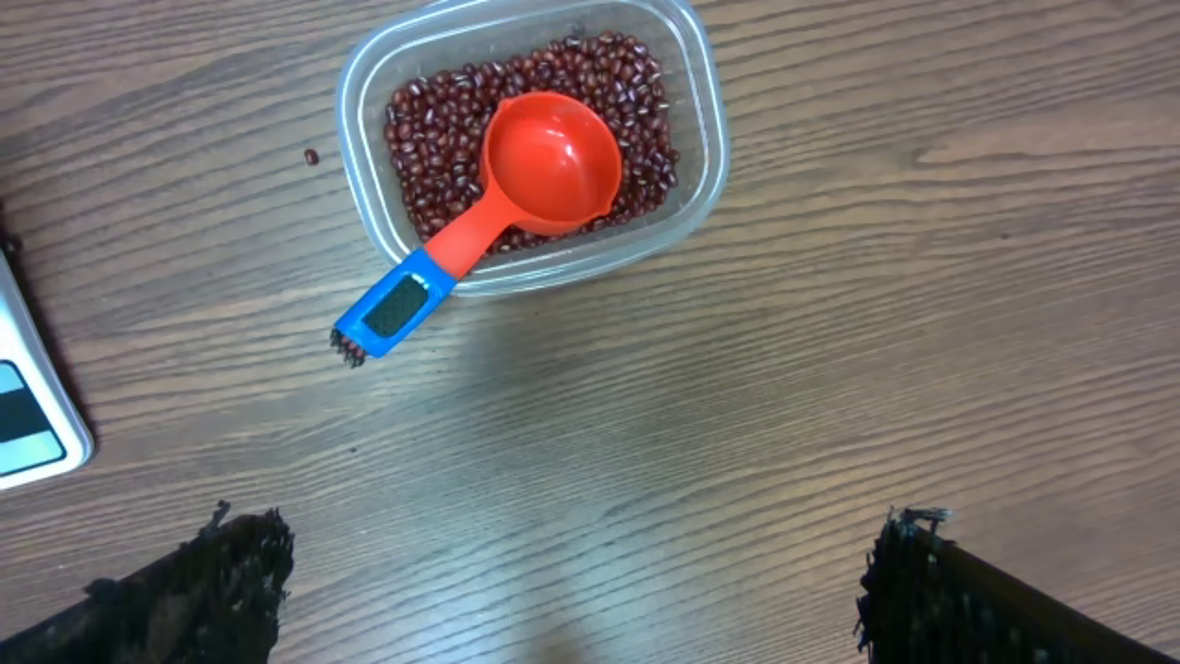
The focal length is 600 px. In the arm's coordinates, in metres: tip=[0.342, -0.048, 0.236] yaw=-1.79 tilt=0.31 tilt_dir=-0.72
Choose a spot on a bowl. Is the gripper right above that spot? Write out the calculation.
Bowl: at (452, 34)
Spot straight below the gripper: (520, 322)
Offset right in the image ≈ -0.029 m
Offset up in the image ≈ 0.130 m
Image right, in the arm's axes = (cos(yaw), sin(yaw)) = (cos(-1.79), sin(-1.79)) = (-0.217, -0.976)
Image up, in the arm's axes = (-sin(yaw), cos(yaw)) = (0.976, -0.217)
Move = offset right * image right + offset up * image up = -0.029 * (-0.217, -0.976) + 0.130 * (0.976, -0.217) = (0.133, 0.000) m
New position = tip + move = (0.342, -0.048) + (0.133, 0.000) = (0.475, -0.048) m
Distance to move = sqrt(0.133^2 + 0.000^2) = 0.133 m
Lined up (within 0.02 m)? 0.133 >= 0.02, so no
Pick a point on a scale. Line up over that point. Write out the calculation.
Scale: at (47, 445)
Spot straight below the gripper: (520, 322)
Offset right in the image ≈ -0.236 m
Offset up in the image ≈ -0.057 m
Image right, in the arm's axes = (cos(yaw), sin(yaw)) = (cos(-1.79), sin(-1.79)) = (-0.217, -0.976)
Image up, in the arm's axes = (-sin(yaw), cos(yaw)) = (0.976, -0.217)
Move = offset right * image right + offset up * image up = -0.236 * (-0.217, -0.976) + (-0.057) * (0.976, -0.217) = (-0.004, 0.243) m
New position = tip + move = (0.342, -0.048) + (-0.004, 0.243) = (0.338, 0.195) m
Distance to move = sqrt((-0.004)^2 + 0.243^2) = 0.243 m
Lined up before moving (within 0.02 m)? 0.243 >= 0.02, so no
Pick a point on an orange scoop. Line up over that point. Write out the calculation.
Orange scoop: at (550, 166)
Spot straight below the gripper: (520, 322)
Offset right in the image ≈ 0.012 m
Offset up in the image ≈ 0.080 m
Image right, in the arm's axes = (cos(yaw), sin(yaw)) = (cos(-1.79), sin(-1.79)) = (-0.217, -0.976)
Image up, in the arm's axes = (-sin(yaw), cos(yaw)) = (0.976, -0.217)
Move = offset right * image right + offset up * image up = 0.012 * (-0.217, -0.976) + 0.080 * (0.976, -0.217) = (0.075, -0.029) m
New position = tip + move = (0.342, -0.048) + (0.075, -0.029) = (0.417, -0.077) m
Distance to move = sqrt(0.075^2 + (-0.029)^2) = 0.080 m
Lined up before moving (within 0.02 m)? 0.080 >= 0.02, so no
